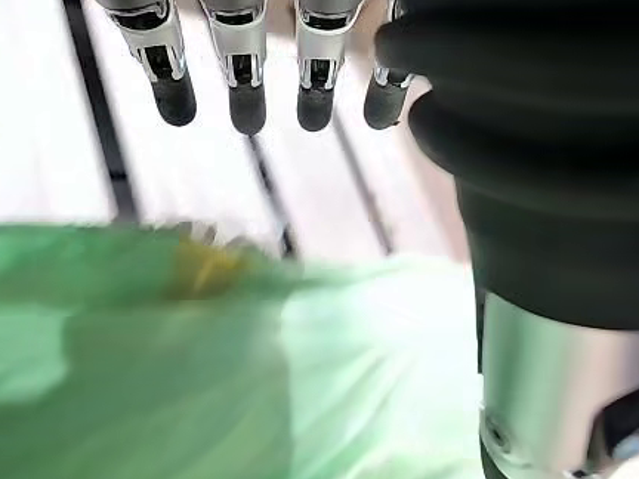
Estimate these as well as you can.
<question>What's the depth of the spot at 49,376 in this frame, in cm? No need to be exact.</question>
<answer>Around 13 cm.</answer>
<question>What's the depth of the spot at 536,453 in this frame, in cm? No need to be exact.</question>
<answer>Around 8 cm.</answer>
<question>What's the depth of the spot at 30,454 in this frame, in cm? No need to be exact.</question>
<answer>Around 12 cm.</answer>
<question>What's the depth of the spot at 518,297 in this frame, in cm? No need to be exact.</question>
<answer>Around 7 cm.</answer>
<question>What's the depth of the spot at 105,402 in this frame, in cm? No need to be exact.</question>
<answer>Around 14 cm.</answer>
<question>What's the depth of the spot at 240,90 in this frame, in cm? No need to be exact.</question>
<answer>Around 15 cm.</answer>
